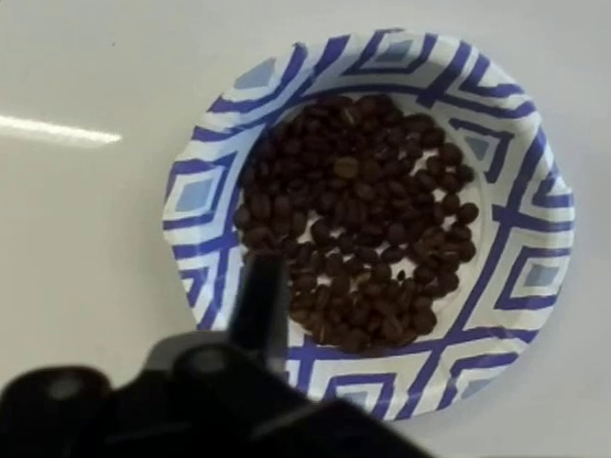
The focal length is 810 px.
Quick check: how far is the surface at x=76, y=334 from the coffee beans near x=355, y=209? Give it in centimetres. -> 12.5cm.
Along the viewing direction, how far away is the coffee beans near x=355, y=209? Give it in centimetres. -> 32.2cm.
what is distance of the surface at x=466, y=220 to the camera
Give it in centimetres. -> 33.0cm.
What's the distance from my viewpoint to the surface at x=119, y=121? Give it in centimetres. -> 32.2cm.
